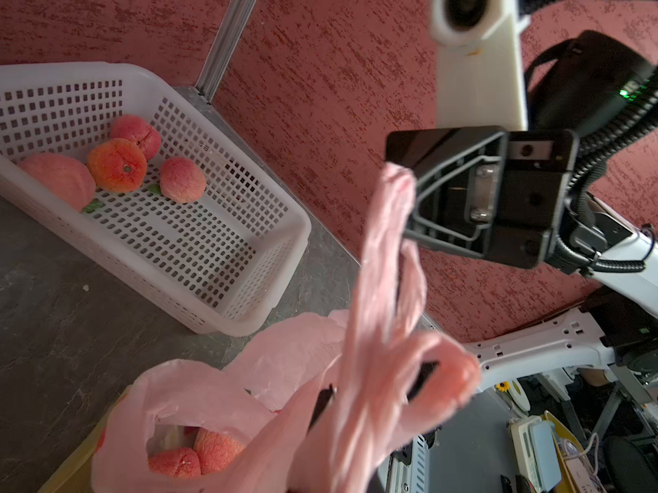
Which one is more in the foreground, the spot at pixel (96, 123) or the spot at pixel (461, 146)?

the spot at pixel (461, 146)

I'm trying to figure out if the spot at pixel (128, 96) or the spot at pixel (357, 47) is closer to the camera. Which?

the spot at pixel (128, 96)

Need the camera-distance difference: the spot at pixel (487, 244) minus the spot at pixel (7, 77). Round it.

-13 centimetres

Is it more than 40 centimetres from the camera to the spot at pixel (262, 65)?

yes

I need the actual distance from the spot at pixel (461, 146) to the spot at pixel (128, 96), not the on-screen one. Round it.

49 centimetres

